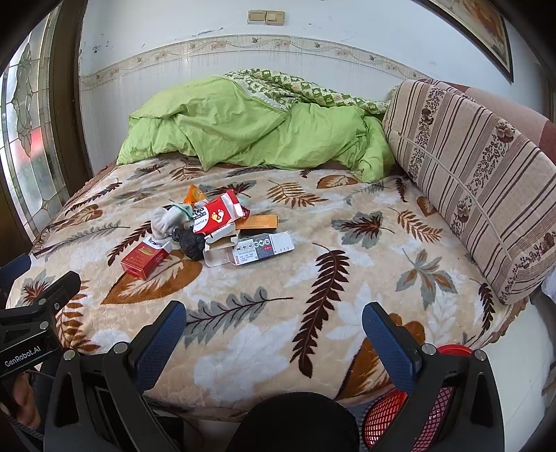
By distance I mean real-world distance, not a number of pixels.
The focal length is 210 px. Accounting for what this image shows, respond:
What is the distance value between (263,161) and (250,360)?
0.63 meters

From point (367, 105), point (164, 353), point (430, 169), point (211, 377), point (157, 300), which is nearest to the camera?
point (164, 353)

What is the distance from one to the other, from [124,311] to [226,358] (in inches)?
6.62

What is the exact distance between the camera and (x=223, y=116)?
0.61 metres

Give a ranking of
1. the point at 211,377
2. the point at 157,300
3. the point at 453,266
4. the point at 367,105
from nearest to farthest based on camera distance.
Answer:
the point at 211,377
the point at 157,300
the point at 453,266
the point at 367,105

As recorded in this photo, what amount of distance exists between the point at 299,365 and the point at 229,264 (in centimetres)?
19.5

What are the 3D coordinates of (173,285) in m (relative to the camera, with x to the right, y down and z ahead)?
(-0.154, 0.069, 0.297)

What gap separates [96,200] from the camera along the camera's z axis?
49.5 centimetres

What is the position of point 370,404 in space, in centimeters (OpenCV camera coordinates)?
(13.2, 22.6, 20.6)

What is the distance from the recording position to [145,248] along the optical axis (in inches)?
12.90

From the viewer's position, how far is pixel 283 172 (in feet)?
2.19

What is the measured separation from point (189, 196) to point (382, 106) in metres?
0.83

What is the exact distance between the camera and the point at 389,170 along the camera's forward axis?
708mm

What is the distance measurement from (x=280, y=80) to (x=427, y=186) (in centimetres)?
71.3

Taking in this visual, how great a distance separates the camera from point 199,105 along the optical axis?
587 mm

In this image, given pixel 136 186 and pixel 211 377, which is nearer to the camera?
pixel 211 377

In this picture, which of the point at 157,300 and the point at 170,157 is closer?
the point at 157,300

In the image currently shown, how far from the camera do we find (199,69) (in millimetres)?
726

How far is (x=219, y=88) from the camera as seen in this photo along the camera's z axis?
62.5 centimetres

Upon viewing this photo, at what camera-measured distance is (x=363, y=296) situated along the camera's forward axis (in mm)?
298

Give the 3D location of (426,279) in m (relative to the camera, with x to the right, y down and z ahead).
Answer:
(0.289, 0.074, 0.325)

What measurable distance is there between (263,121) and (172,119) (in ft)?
1.08

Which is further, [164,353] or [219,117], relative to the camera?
[219,117]
